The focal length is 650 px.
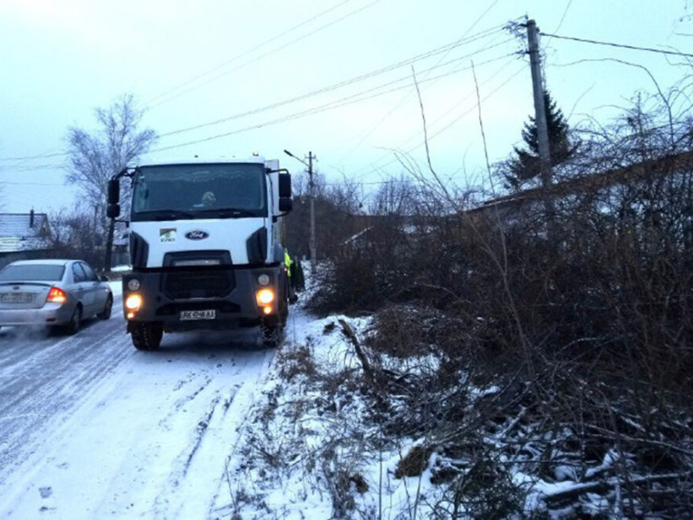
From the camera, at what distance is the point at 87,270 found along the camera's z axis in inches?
563

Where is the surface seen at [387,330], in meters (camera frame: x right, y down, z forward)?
(0.49, 0.85, 7.92)

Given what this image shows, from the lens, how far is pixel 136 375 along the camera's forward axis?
336 inches

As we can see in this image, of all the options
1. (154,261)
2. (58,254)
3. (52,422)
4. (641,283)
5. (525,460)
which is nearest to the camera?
(525,460)

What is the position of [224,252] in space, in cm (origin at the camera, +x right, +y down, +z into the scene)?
(-179, -11, 946)

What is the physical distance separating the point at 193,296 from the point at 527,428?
6.06 m

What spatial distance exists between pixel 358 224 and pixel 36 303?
7.46 metres

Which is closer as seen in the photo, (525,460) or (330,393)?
(525,460)

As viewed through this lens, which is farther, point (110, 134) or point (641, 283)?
point (110, 134)

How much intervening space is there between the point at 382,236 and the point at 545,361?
353 inches

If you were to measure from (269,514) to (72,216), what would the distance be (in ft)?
235

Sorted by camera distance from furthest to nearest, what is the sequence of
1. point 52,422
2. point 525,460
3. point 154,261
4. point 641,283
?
1. point 154,261
2. point 52,422
3. point 641,283
4. point 525,460

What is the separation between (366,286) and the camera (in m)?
13.7

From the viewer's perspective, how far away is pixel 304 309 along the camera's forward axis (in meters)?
16.0

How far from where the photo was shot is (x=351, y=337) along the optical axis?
24.4ft

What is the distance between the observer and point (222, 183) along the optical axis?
32.5 ft

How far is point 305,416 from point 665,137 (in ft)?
14.0

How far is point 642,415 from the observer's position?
13.3ft

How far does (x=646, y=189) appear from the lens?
619cm

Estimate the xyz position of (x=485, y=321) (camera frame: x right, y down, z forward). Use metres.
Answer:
(1.35, 0.60, 6.42)

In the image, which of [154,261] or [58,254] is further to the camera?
[58,254]

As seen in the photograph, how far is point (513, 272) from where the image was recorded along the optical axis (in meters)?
6.60

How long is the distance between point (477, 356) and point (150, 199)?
19.4 ft
